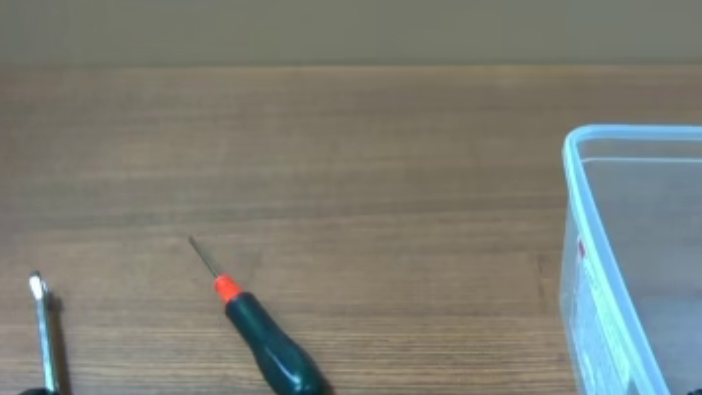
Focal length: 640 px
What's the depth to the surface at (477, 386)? 0.302 m
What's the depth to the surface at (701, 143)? 0.289 m
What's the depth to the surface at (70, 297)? 0.365 m
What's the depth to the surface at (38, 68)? 0.643 m
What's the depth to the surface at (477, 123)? 0.515 m
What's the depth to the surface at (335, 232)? 0.406 m
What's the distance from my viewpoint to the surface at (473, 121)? 0.518 m
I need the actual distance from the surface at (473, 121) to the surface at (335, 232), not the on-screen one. 0.178 m
